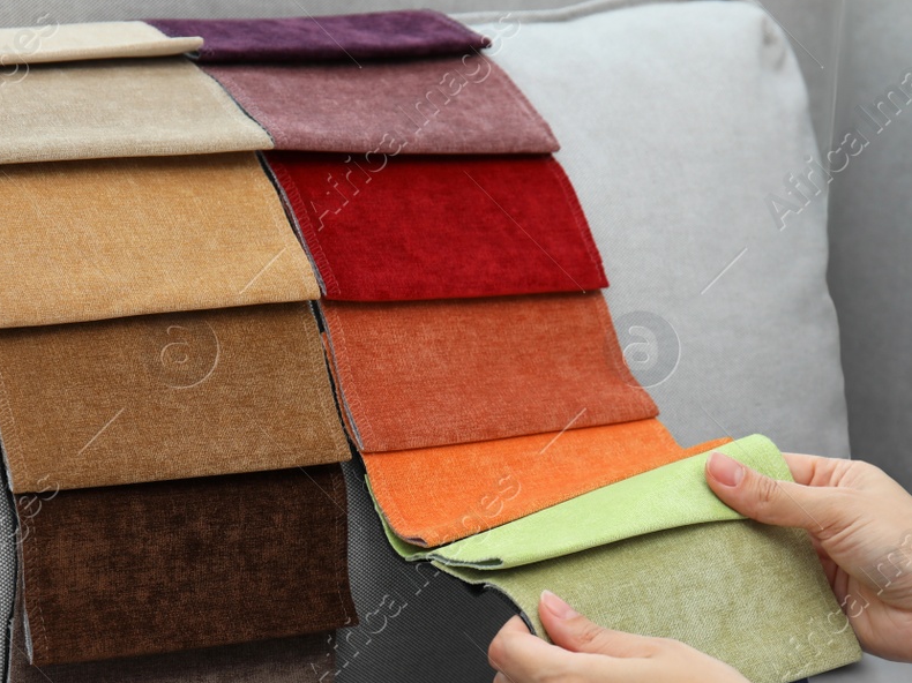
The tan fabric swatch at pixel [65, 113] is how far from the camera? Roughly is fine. 107 cm
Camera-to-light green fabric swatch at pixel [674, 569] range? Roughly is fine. 104 cm
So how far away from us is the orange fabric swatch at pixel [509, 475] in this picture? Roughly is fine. 111 cm
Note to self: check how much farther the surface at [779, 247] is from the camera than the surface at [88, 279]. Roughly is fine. 22 cm
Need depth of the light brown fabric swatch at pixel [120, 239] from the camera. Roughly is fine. 105 cm
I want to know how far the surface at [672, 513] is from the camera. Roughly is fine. 104 cm
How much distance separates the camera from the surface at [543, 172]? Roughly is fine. 119 cm
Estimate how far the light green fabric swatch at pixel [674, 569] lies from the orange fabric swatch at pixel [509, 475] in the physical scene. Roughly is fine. 12 cm
